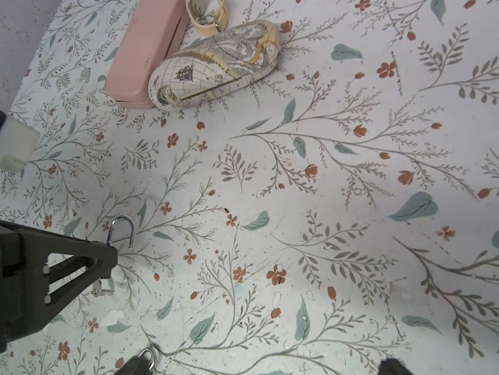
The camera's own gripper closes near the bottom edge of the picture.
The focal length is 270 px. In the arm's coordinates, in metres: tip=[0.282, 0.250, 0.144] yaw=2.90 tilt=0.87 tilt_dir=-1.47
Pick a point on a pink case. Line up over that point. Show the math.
Pink case: pixel (156, 29)
Spot straight below the gripper: (324, 345)
Gap right in the picture ≈ -0.171 m
Gap up in the picture ≈ 0.337 m
Picture right, in the arm's axes = (cos(yaw), sin(yaw)) = (cos(2.90), sin(2.90)) = (-0.971, 0.239)
Picture up, in the arm's axes = (-sin(yaw), cos(yaw)) = (-0.239, -0.971)
Move = gap right × picture right + gap up × picture up = -0.171 × (-0.971, 0.239) + 0.337 × (-0.239, -0.971) = (0.085, -0.368) m
New position = tip + move = (0.282, 0.250) + (0.085, -0.368) = (0.367, -0.118) m
Distance to move = √(0.085² + (-0.368)²) = 0.378 m
Lined up to begin with (within 0.02 m)? 0.378 ≥ 0.02, so no
